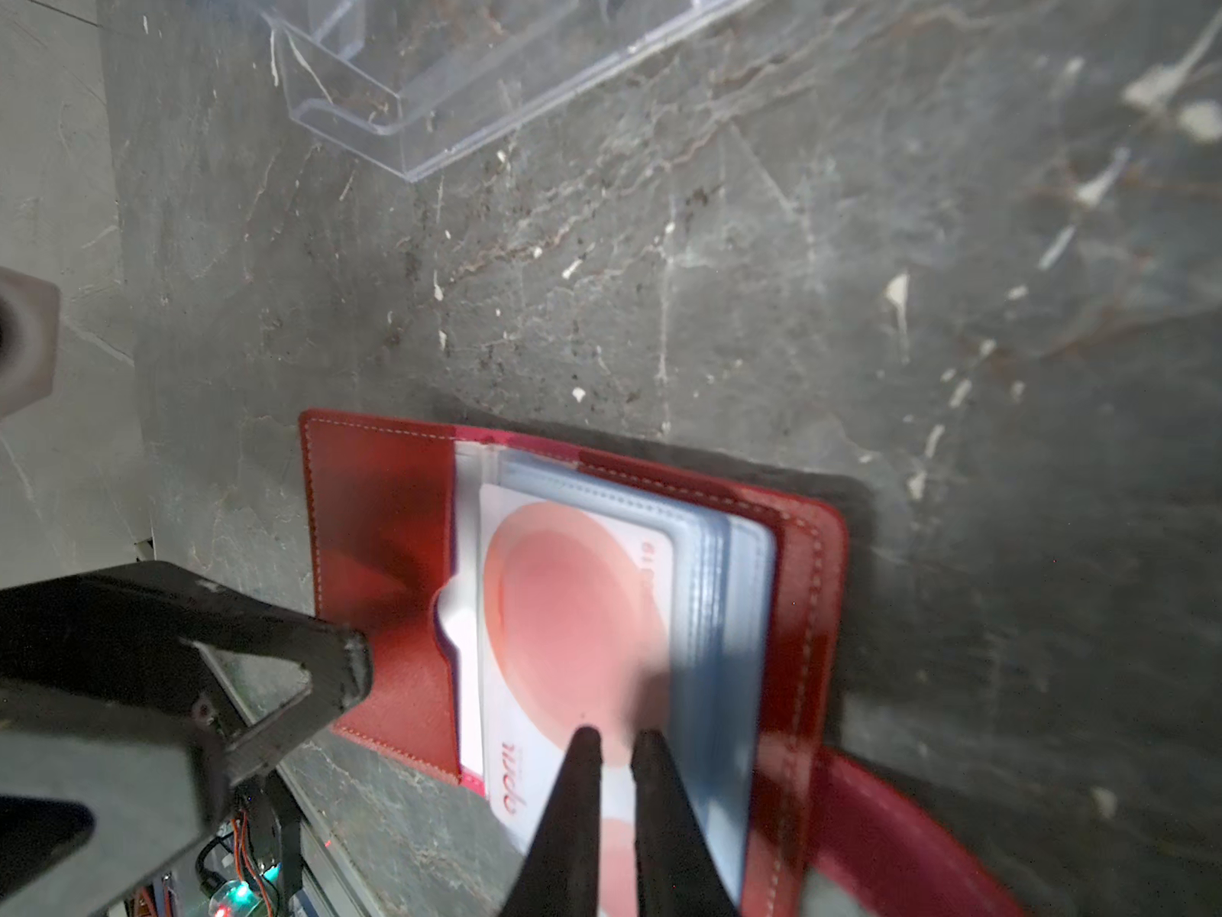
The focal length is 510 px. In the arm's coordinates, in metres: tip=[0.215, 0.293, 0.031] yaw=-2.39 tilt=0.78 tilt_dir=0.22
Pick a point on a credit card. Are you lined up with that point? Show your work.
Credit card: at (559, 627)
Spot straight below the gripper: (612, 752)
Error right in the image ≈ -0.020 m
Error up in the image ≈ 0.015 m
Image right, in the arm's axes = (cos(yaw), sin(yaw)) = (cos(-2.39), sin(-2.39)) = (-0.731, -0.683)
Image up, in the arm's axes = (-sin(yaw), cos(yaw)) = (0.683, -0.731)
Move = error right · image right + error up · image up = -0.020 · (-0.731, -0.683) + 0.015 · (0.683, -0.731) = (0.025, 0.003) m
Target = tip + move = (0.215, 0.293) + (0.025, 0.003) = (0.240, 0.296) m
Length of the move = √(0.025² + 0.003²) = 0.025 m
Lined up (within 0.02 m)? 0.025 ≥ 0.02, so no
